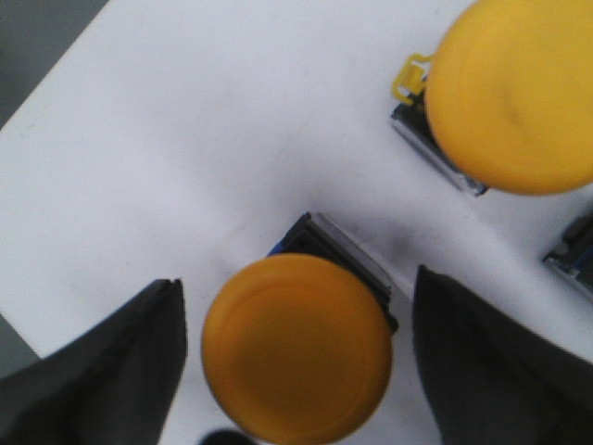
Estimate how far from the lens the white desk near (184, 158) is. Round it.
about 17 cm
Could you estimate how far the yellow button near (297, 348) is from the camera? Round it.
about 9 cm
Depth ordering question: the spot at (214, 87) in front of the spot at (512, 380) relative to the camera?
no
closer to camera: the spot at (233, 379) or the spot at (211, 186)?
the spot at (233, 379)
